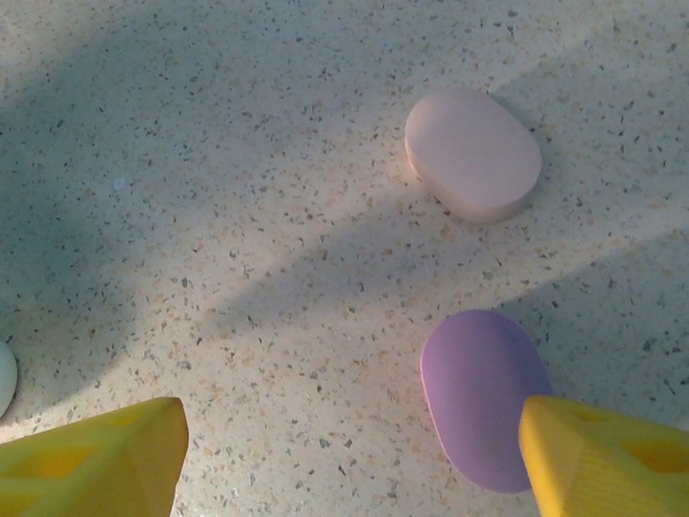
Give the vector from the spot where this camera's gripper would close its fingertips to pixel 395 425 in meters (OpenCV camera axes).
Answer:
(0.018, 0.029, 0.071)

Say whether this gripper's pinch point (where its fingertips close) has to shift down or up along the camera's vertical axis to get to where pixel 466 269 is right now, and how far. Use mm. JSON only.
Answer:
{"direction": "up", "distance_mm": 32}

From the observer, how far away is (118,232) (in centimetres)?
21.5

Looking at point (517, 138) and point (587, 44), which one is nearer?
point (517, 138)

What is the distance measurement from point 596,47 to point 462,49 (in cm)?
6.1

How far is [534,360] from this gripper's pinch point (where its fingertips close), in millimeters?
76

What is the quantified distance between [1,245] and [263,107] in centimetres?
16.1

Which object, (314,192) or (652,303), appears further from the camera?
(314,192)

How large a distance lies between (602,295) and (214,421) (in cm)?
16.6

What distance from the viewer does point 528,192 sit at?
0.157 metres

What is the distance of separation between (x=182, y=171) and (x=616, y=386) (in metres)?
0.217

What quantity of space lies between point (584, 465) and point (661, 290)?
12.4 cm

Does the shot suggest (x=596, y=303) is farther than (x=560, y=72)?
No

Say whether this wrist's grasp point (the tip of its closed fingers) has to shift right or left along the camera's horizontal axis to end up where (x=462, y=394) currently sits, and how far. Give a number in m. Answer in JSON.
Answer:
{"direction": "right", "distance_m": 0.037}

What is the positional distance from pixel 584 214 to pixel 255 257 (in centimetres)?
14.4

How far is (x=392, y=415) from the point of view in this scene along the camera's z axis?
0.166 meters

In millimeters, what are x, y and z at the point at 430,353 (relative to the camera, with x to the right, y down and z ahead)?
(29, 32, 146)

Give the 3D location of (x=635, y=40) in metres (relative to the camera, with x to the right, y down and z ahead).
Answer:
(0.133, -0.102, 0.191)

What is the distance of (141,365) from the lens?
0.192 m

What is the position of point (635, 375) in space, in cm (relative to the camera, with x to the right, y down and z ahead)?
(10.7, 4.1, 15.4)

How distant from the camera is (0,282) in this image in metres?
0.220

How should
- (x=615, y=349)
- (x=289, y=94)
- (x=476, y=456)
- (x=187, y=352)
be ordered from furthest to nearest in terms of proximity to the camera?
(x=289, y=94) → (x=187, y=352) → (x=615, y=349) → (x=476, y=456)

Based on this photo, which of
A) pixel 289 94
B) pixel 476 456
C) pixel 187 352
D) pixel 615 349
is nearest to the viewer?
pixel 476 456

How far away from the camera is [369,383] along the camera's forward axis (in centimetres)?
17.1

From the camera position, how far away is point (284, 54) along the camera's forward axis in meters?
0.227

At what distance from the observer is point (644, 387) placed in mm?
152

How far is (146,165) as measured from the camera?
22.4 centimetres
